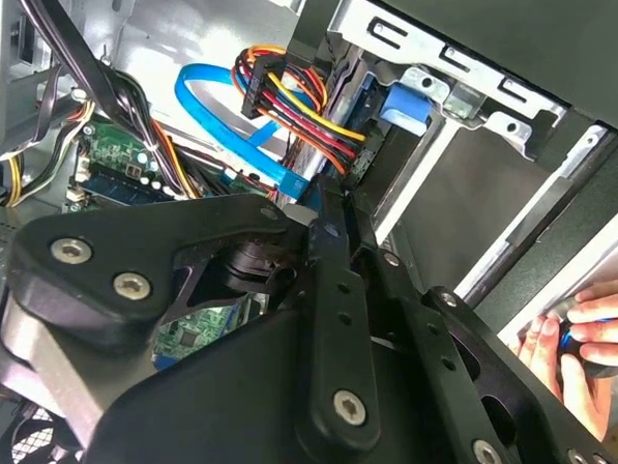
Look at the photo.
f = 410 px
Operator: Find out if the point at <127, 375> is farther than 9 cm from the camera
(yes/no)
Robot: no
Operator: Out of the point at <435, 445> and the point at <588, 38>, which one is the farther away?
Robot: the point at <588, 38>
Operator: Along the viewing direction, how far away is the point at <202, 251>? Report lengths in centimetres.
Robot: 8.9 cm
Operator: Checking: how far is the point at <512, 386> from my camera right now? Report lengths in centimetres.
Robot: 9.7 cm
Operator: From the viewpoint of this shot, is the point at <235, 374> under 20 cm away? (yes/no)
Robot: yes
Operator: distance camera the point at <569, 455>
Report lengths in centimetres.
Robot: 7.9 cm
